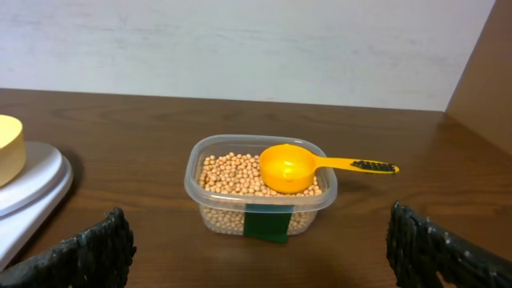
left or right of the jaws: the bright yellow scoop @ (289, 163)
Answer:
right
What depth does the camera see the bright yellow scoop @ (289, 163) at in millimetres? No need to be exact. Number only.
Answer:
308
What distance lies between the container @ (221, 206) and the tips of the gripper in millimetres? No need to be exact. Number only.
Answer:
150
